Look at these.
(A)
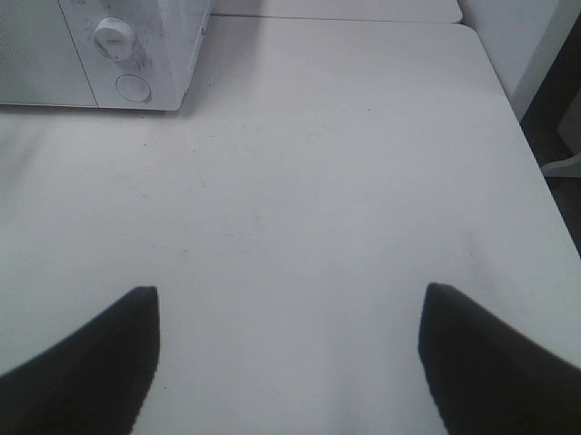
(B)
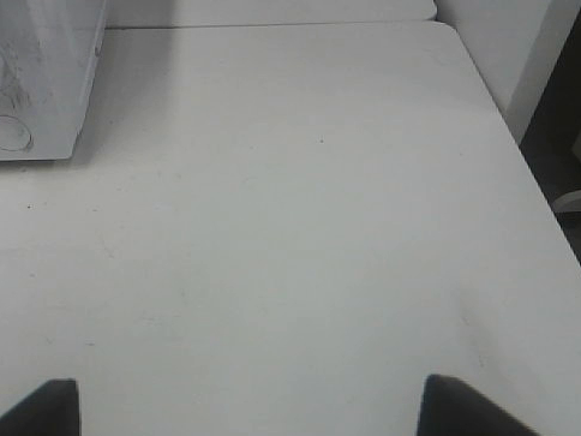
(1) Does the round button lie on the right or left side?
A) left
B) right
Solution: A
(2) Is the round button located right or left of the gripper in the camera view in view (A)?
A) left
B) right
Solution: A
